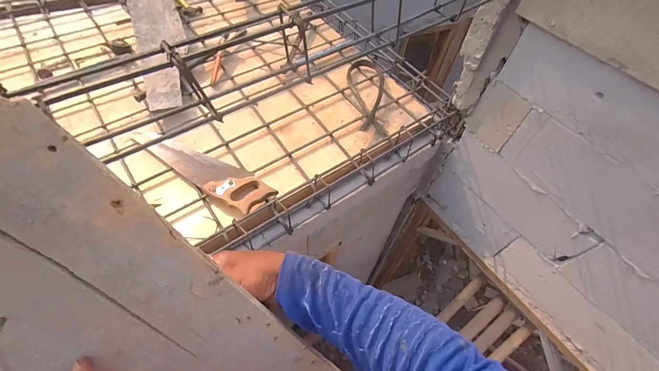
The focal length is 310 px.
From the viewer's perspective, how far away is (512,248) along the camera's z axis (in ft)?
3.638

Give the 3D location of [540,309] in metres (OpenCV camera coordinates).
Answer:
(0.762, 0.449, 1.121)

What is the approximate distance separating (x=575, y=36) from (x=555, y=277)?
740 mm

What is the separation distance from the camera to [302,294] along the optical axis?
363 millimetres

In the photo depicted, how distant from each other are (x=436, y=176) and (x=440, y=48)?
138.2cm

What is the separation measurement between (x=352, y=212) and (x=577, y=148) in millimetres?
661

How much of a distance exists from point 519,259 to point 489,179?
31.6 cm

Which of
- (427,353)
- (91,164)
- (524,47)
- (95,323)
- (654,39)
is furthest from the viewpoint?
(524,47)

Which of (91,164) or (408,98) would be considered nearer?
(91,164)

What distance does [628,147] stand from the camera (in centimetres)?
69.7

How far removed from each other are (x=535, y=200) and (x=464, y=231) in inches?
13.26

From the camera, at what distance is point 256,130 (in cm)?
103.0

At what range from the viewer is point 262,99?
1126 mm

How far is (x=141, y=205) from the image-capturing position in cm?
24.1

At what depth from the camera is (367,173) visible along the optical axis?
3.275 ft

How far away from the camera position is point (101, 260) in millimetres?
241

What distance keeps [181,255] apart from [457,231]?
119.2 centimetres

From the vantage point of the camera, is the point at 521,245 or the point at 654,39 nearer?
the point at 654,39

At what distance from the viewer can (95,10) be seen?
129.8 centimetres

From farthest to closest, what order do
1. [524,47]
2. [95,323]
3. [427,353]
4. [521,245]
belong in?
[521,245]
[524,47]
[427,353]
[95,323]

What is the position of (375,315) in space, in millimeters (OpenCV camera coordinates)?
(51, 145, 346)

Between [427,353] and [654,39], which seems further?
[654,39]

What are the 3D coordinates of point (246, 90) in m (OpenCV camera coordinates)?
(-0.306, -0.351, 1.146)
